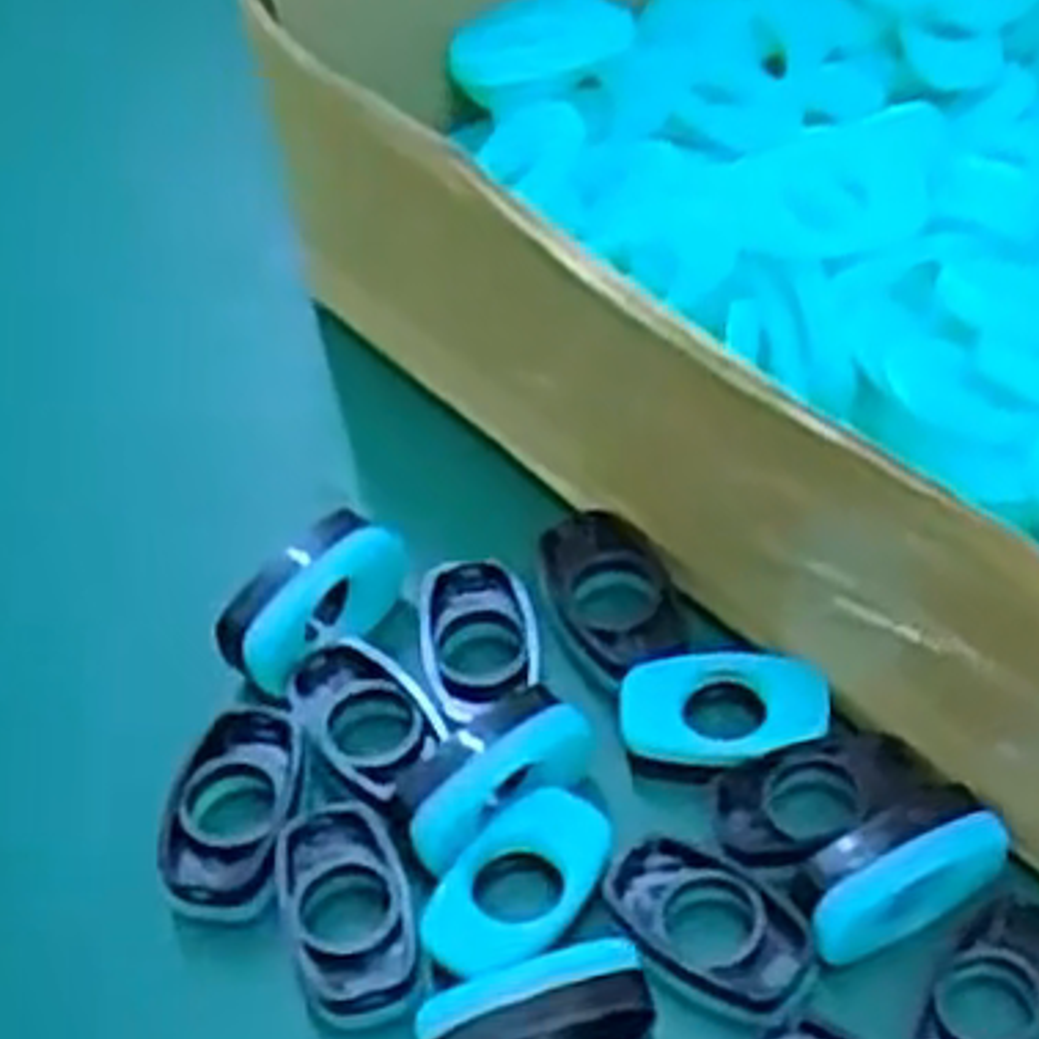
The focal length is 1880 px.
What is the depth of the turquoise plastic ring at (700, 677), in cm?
29.5
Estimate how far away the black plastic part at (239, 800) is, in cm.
28.7
